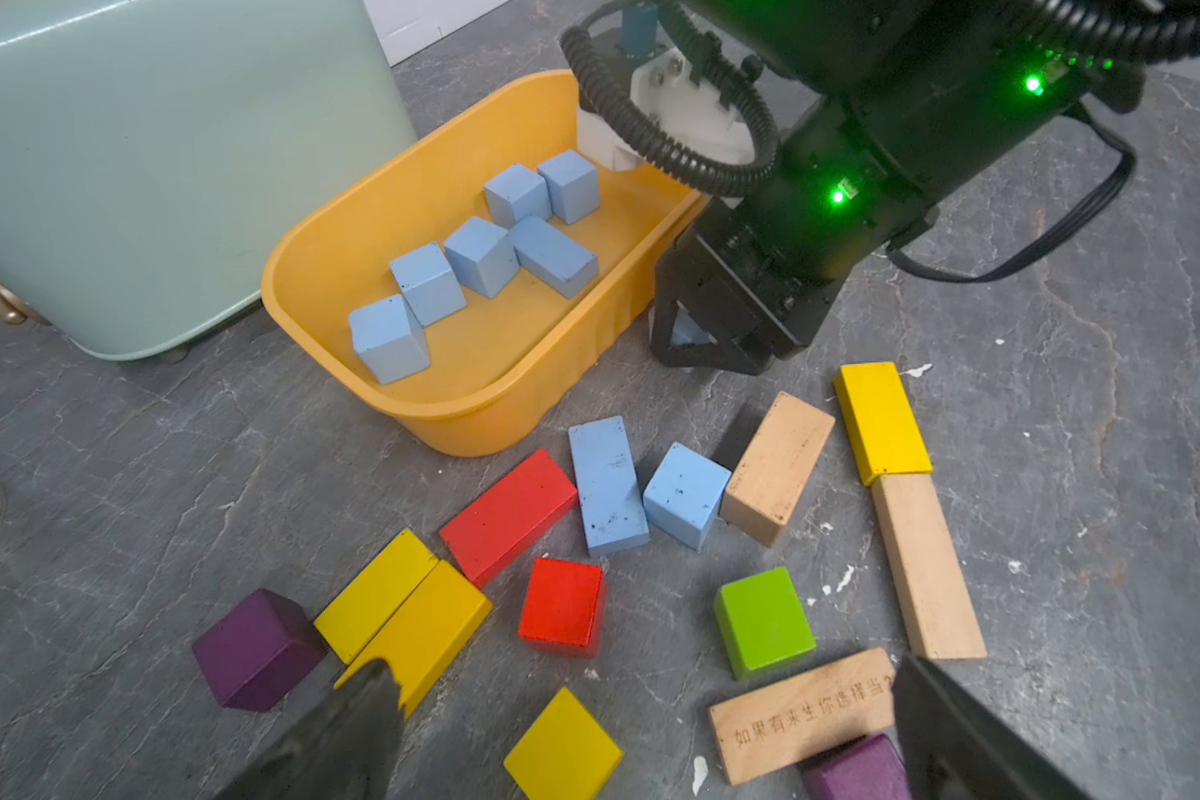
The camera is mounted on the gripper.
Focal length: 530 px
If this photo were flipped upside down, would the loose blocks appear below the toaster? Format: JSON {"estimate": "no"}
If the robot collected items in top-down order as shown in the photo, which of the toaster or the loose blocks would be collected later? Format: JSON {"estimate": "the loose blocks"}
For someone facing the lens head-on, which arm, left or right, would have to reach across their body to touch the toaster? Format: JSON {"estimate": "left"}
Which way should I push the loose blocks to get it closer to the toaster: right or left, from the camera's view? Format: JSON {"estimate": "left"}
